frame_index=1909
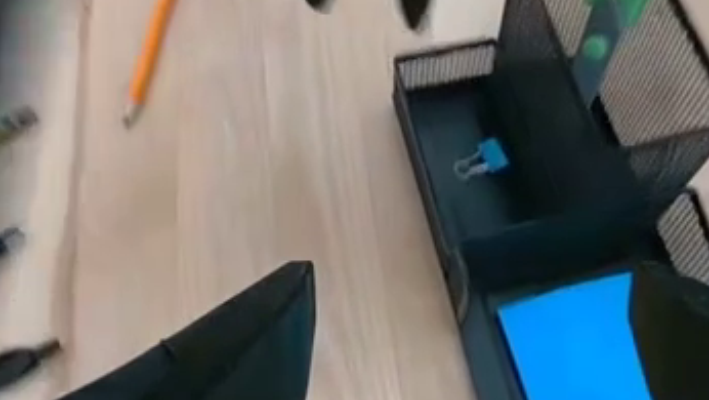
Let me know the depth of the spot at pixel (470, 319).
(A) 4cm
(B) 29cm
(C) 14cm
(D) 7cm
B
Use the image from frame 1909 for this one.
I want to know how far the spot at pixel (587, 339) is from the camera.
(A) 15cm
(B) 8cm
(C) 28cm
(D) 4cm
C
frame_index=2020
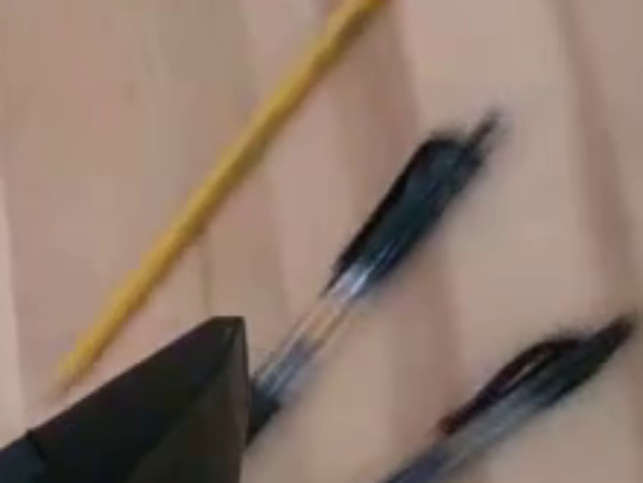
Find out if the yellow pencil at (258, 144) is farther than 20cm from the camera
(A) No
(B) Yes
B
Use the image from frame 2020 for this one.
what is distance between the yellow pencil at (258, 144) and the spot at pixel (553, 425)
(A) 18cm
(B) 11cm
B
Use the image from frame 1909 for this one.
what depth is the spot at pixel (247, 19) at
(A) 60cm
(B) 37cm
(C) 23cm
B
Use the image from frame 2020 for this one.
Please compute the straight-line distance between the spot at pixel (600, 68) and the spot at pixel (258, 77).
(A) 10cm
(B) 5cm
A
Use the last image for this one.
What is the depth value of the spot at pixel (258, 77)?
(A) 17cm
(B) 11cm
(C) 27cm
C
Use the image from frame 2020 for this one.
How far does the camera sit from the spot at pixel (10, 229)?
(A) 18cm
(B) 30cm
B
